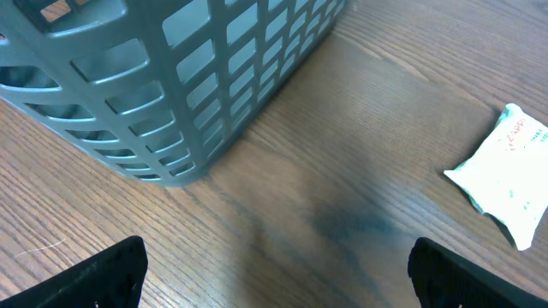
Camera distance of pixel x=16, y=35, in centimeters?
7.7 centimeters

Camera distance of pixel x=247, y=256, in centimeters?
22.2 centimeters

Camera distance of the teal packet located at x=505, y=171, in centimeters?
25.0 centimeters

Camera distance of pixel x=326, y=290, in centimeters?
21.3 centimeters

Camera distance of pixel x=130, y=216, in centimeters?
23.3 centimeters

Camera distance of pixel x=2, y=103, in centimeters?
27.7 centimeters

